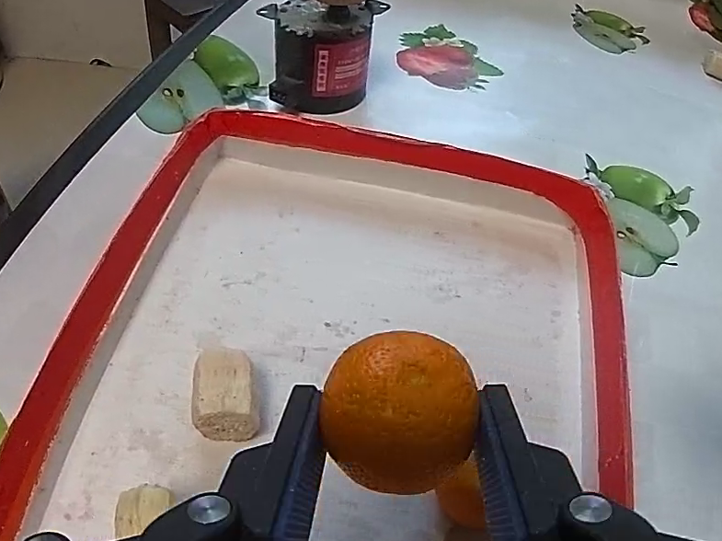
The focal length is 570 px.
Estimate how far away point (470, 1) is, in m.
0.47
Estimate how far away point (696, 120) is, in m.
0.39
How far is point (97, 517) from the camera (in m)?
0.16
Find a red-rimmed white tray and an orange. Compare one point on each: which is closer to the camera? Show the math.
Red-rimmed white tray: at (285, 239), depth ≈ 25.7 cm
Orange: at (397, 409), depth ≈ 10.5 cm
Depths: 10.5 < 25.7
Closer: orange
